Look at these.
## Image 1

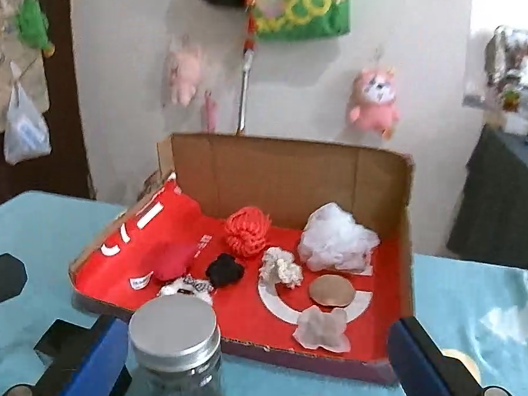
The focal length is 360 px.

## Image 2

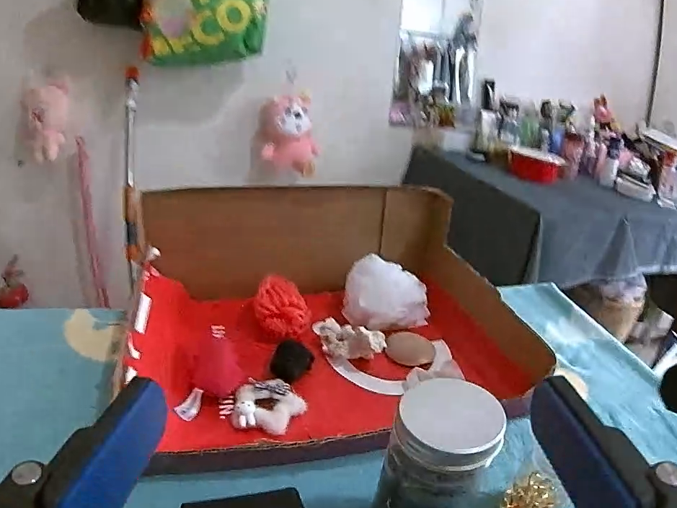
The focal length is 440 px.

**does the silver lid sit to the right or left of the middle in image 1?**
left

